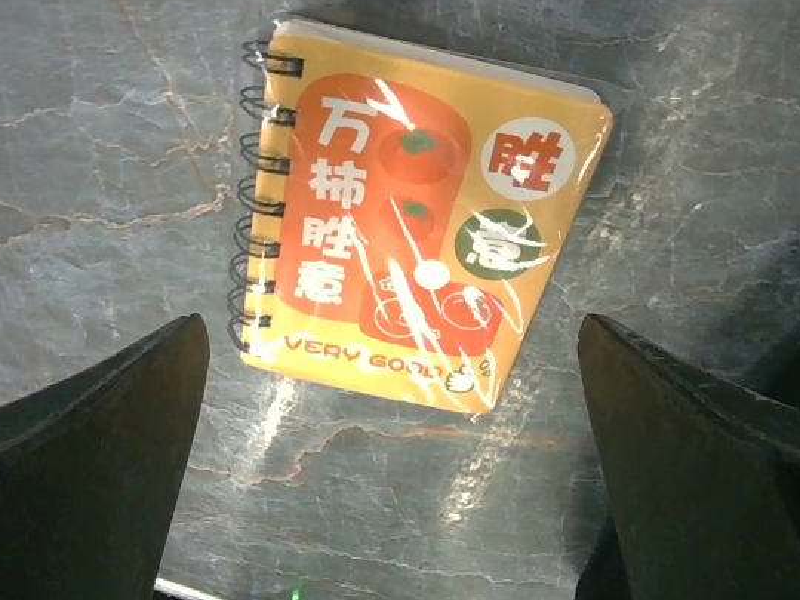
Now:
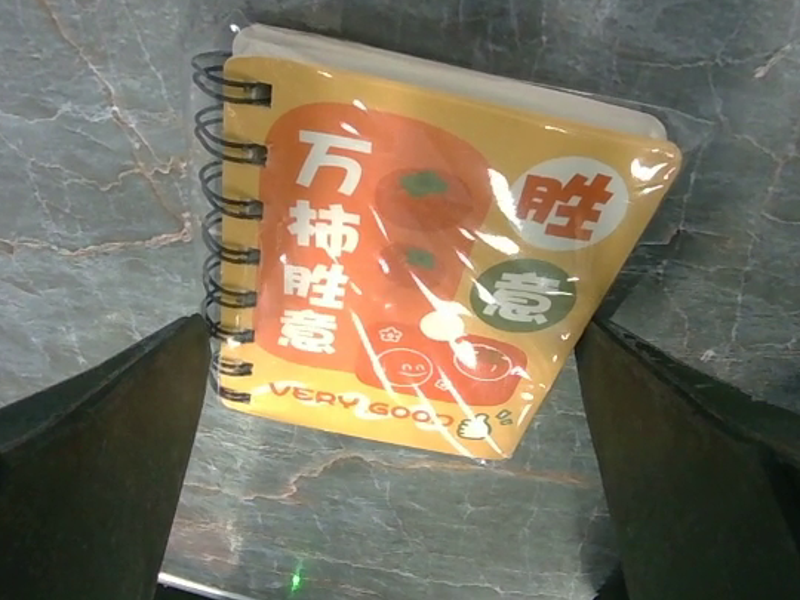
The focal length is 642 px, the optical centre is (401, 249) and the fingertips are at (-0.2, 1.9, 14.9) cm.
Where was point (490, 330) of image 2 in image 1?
[472, 278]
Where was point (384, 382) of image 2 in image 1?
[383, 333]
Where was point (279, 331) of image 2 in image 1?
[296, 281]
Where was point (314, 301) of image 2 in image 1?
[327, 252]
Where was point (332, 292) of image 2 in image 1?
[342, 243]
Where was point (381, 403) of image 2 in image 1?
[380, 355]
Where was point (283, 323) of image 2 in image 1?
[300, 274]
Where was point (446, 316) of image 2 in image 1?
[435, 264]
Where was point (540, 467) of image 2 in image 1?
[520, 429]
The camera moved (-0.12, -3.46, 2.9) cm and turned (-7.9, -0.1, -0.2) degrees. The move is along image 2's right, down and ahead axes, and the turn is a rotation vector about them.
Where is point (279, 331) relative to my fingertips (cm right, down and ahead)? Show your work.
In image 1: (296, 281)
Lens distortion: small
With the camera's turn undone = (296, 281) rotated by (7.9, 0.1, 0.2) degrees = (297, 192)
Shift in y = 192 - 331 = -139 px
Pixels from centre = 192 - 249 = -57 px
Depth = (focal length × move down - pixels from centre × move ahead) / shift = (642 × (-3.46) - (-57) × 2.9) / (-139) = (-2221.32 - (-165.3)) / (-139) = -2056.02 / (-139) = 14.8 cm
Right of the camera = (x - centre x) × depth / focal length = (279 - 401) × 14.8 / 642 = -2.8 cm
Down from the camera = (y - centre y) × depth / focal length = (331 - 249) × 14.8 / 642 = 1.9 cm
From the fingertips = (right, down, depth) - fingertips = (-2.8, 1.9, 14.8) - (-0.2, 1.9, 14.9) = (-2.6, 0.0, -0.1) cm
Between the fingers? maybe
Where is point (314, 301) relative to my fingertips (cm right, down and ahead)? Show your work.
In image 1: (327, 252)
Lens distortion: small
With the camera's turn undone = (327, 252) rotated by (7.9, 0.1, 0.2) degrees = (328, 163)
Shift in y = 163 - 301 = -138 px
Pixels from centre = 163 - 249 = -86 px
Depth = (focal length × move down - pixels from centre × move ahead) / shift = (642 × (-3.46) - (-86) × 2.9) / (-138) = (-2221.32 - (-249.4)) / (-138) = -1971.92 / (-138) = 14.3 cm
Right of the camera = (x - centre x) × depth / focal length = (314 - 401) × 14.3 / 642 = -1.9 cm
Down from the camera = (y - centre y) × depth / focal length = (301 - 249) × 14.3 / 642 = 1.2 cm
From the fingertips = (right, down, depth) - fingertips = (-1.9, 1.2, 14.3) - (-0.2, 1.9, 14.9) = (-1.7, -0.7, -0.6) cm
Between the fingers? yes
